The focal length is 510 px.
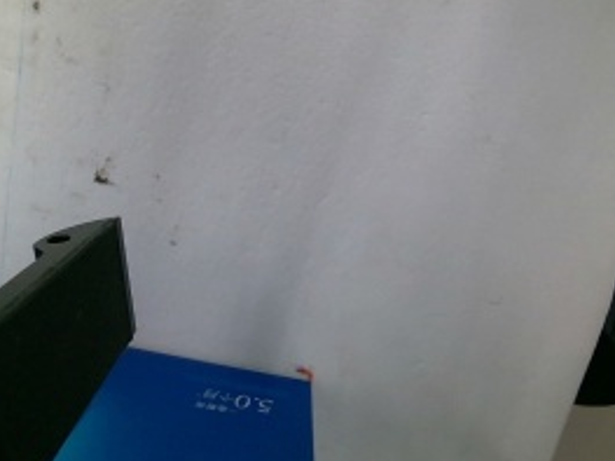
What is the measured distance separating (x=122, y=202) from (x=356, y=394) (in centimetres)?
14.7

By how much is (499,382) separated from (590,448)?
287mm

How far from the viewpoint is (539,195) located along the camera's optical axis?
0.777 feet

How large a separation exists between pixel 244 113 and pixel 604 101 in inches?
6.48

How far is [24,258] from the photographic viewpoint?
23.8cm

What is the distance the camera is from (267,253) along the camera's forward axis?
9.45 inches

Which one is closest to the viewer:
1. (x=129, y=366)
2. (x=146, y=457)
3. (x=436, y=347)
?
(x=146, y=457)

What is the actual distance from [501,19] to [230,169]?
0.137m

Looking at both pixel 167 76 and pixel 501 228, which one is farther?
pixel 501 228

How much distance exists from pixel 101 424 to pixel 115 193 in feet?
0.321

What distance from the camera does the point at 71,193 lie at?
0.758ft

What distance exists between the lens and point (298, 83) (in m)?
0.222

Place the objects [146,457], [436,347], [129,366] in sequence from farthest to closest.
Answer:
1. [436,347]
2. [129,366]
3. [146,457]

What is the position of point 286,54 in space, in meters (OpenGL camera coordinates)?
(-0.009, 0.076, -0.219)

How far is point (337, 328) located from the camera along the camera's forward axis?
25.0 cm

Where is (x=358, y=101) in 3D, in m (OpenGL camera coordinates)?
(0.023, 0.057, -0.224)

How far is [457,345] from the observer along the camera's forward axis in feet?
0.834

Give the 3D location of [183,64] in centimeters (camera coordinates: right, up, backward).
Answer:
(-5.3, 7.1, -21.9)

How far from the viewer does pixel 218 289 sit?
0.799ft

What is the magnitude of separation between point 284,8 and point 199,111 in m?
0.057

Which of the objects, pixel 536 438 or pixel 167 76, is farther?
pixel 536 438

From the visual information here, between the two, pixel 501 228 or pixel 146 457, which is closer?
pixel 146 457

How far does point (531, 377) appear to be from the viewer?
0.260 m
